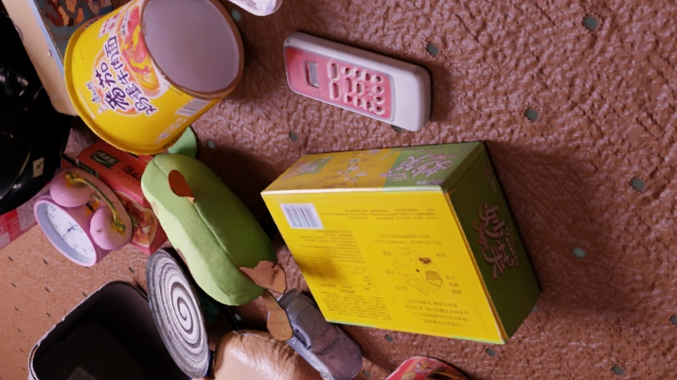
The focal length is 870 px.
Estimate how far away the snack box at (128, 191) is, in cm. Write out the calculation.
Edges: (98, 140), (165, 242)
Real size: about 14.7 cm
Size in the image = sqrt((165 - 98)^2 + (242 - 140)^2) = 122 px
Depth = focal length * real size / size in the image = 870 * 14.7 / 122 = 104.8 cm
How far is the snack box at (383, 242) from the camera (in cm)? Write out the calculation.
Edges: (282, 239), (522, 239)
Real size: about 21.0 cm
Size in the image = 522 - 282 = 240 px
Depth = focal length * real size / size in the image = 870 * 21.0 / 240 = 76.1 cm
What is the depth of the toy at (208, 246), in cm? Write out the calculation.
Edges: (161, 153), (285, 339)
Real size: about 23.1 cm
Size in the image = sqrt((285 - 161)^2 + (339 - 153)^2) = 224 px
Depth = focal length * real size / size in the image = 870 * 23.1 / 224 = 89.7 cm
